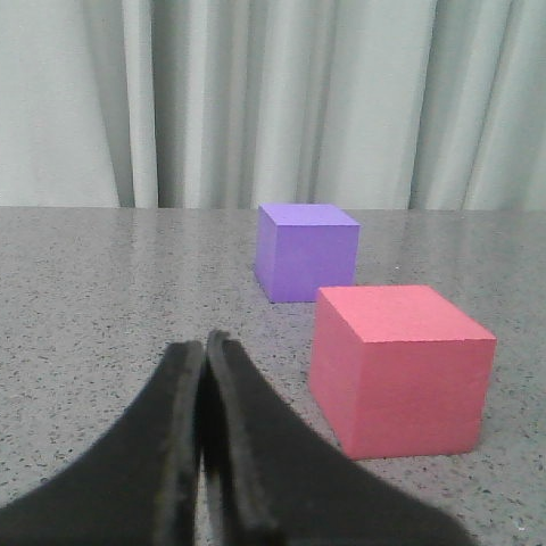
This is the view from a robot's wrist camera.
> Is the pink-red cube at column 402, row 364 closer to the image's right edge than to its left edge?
yes
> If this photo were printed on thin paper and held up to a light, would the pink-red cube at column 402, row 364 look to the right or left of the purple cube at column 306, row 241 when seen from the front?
right
